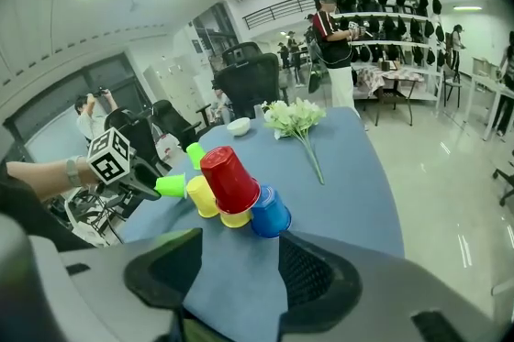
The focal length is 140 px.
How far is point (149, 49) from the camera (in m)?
2.27
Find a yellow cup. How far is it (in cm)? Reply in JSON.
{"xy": [200, 193], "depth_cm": 27.4}
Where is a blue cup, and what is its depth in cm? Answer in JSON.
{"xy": [272, 217], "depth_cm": 20.1}
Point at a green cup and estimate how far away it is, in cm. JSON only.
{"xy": [194, 150], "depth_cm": 45.8}
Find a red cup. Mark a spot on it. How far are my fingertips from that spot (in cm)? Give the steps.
Where the fingertips would meet: at (232, 229), depth ~ 10.7 cm
Red cup: at (235, 190), depth ~ 17.6 cm
Forward = object depth - fingertip depth = 17.6 - 10.7 = 6.9 cm
Right of the fingertips ~ -0.1 cm
Down from the fingertips ~ -1.9 cm
Distance = sqrt(forward**2 + right**2 + down**2) = sqrt(6.9**2 + (-0.1)**2 + (-1.9)**2) = 7.2 cm
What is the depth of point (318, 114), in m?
0.39
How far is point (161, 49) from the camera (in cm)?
249.9
